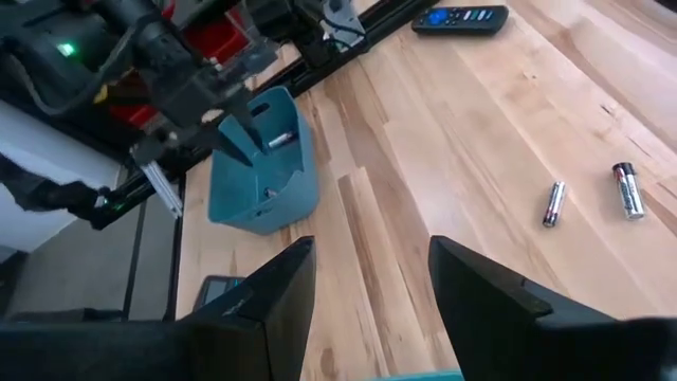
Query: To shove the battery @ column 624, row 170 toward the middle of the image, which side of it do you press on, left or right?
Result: right
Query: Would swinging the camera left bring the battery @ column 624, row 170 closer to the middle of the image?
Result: no
